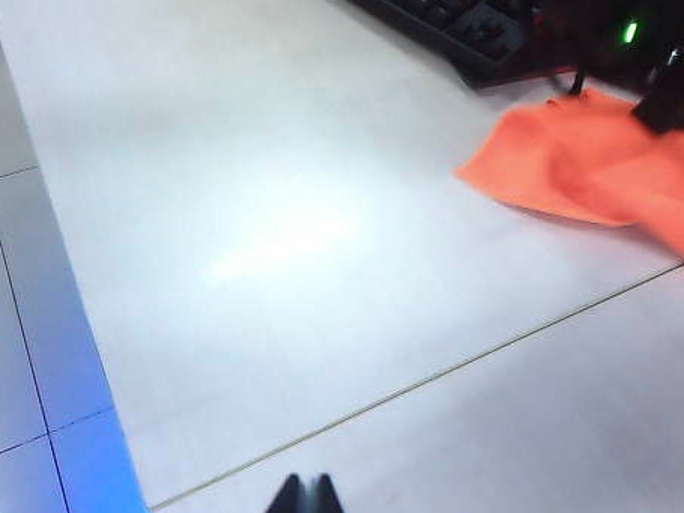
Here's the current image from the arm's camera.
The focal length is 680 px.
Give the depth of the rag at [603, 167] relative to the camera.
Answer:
0.538 metres.
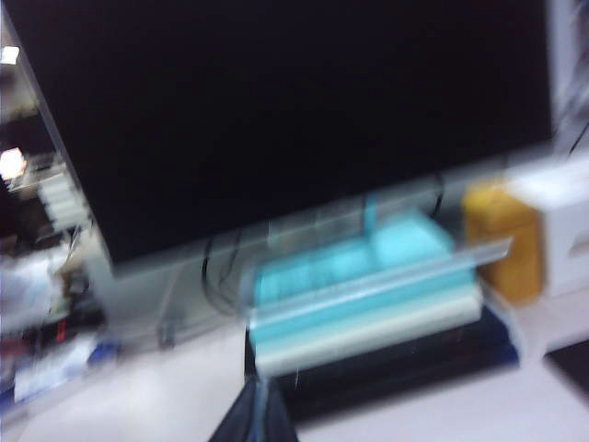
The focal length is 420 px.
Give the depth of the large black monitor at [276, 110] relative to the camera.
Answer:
0.443 metres.
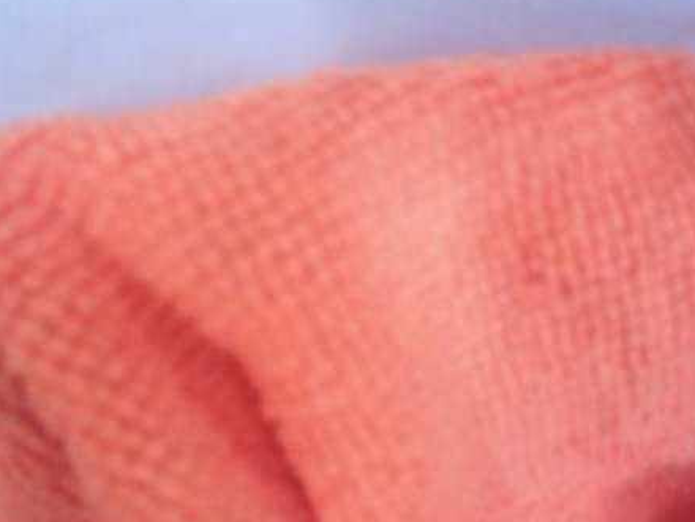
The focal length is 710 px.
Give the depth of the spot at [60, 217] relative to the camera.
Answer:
0.070 metres.
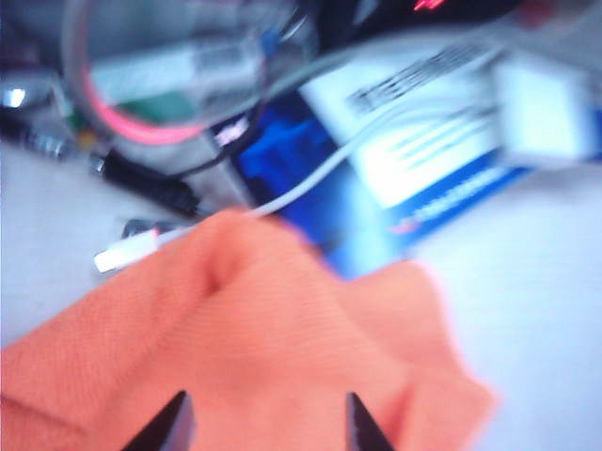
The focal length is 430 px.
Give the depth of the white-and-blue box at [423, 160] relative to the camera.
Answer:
0.198 metres.
